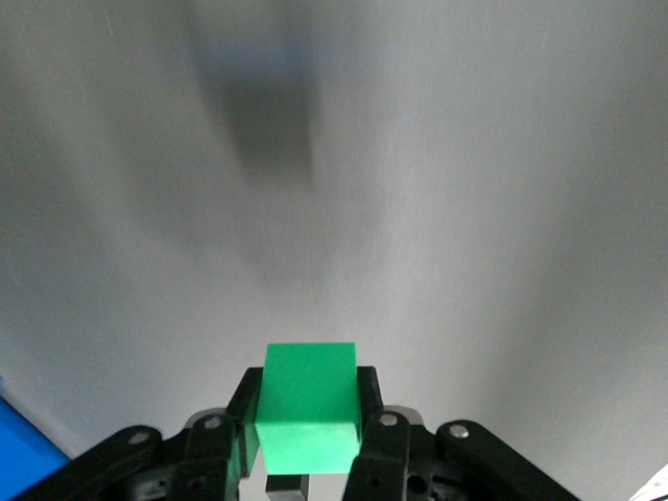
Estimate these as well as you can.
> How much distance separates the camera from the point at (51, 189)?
Approximately 22 centimetres.
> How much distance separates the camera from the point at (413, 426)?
Approximately 12 centimetres.
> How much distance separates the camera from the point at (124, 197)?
Approximately 22 centimetres.
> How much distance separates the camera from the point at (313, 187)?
Approximately 22 centimetres.
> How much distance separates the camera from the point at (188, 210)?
Approximately 23 centimetres.
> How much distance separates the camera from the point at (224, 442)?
Approximately 11 centimetres.
